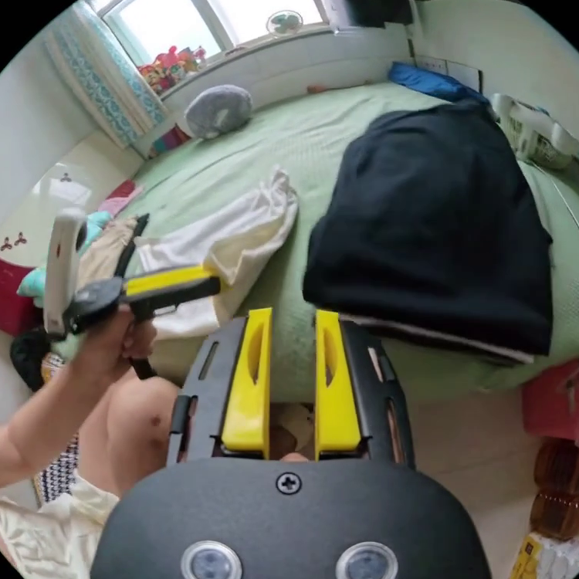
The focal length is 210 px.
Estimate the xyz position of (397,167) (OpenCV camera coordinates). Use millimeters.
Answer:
(128, -151, 223)

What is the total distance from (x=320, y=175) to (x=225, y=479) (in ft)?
1.496

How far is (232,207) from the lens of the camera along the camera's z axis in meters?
0.456

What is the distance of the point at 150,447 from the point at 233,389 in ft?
0.995

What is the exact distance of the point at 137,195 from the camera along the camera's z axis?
1013 mm

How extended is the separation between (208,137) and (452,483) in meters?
1.866

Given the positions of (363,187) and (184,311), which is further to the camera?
(184,311)

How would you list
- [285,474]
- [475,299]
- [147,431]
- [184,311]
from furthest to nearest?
[184,311]
[147,431]
[475,299]
[285,474]

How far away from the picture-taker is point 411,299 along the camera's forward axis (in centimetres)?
16.7

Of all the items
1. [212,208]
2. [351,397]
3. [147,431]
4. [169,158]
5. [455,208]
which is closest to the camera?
[351,397]

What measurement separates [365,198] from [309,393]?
0.789ft

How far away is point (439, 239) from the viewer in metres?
0.174

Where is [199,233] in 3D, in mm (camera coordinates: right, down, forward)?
(-200, -129, 457)

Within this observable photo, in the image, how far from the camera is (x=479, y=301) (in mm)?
146

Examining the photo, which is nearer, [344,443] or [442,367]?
[344,443]

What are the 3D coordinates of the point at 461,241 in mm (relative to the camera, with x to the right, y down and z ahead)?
(164, -52, 167)

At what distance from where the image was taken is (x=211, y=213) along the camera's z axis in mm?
487

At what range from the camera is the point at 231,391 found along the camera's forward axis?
0.070 metres

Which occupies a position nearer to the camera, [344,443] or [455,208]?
[344,443]

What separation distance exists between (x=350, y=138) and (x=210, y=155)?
657 mm

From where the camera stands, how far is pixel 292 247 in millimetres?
321

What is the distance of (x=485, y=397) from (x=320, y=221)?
71.0 cm

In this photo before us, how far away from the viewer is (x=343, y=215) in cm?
21.5
